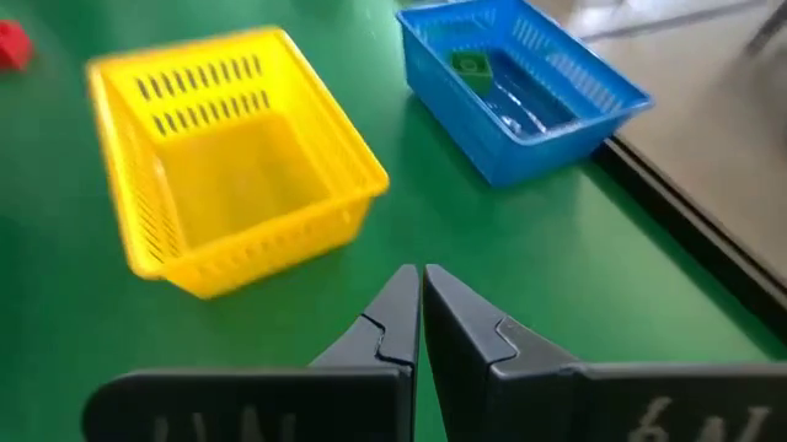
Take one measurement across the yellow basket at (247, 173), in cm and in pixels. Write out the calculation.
True size: about 11.3 cm
Edges: (112, 187), (356, 133)
Apparent size = sqrt((356 - 112)^2 + (187 - 133)^2) = 250 px
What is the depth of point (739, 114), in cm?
174.3
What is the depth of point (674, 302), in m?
0.23
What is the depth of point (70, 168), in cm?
24.9
